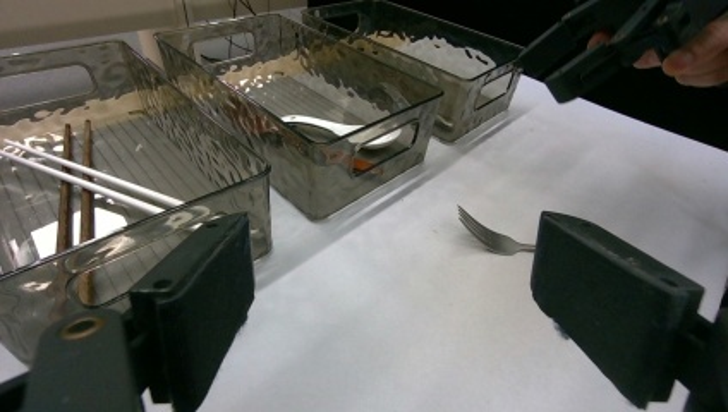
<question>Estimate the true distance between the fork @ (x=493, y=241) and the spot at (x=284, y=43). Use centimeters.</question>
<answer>36 cm</answer>
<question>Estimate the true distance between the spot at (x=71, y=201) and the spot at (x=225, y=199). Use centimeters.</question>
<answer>16 cm</answer>
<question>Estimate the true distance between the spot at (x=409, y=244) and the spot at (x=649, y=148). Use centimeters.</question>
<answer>38 cm</answer>
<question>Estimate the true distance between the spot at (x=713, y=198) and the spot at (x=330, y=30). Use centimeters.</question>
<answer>47 cm</answer>
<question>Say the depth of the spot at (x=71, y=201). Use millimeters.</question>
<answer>287 mm</answer>
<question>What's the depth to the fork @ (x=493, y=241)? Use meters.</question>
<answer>0.31 m</answer>
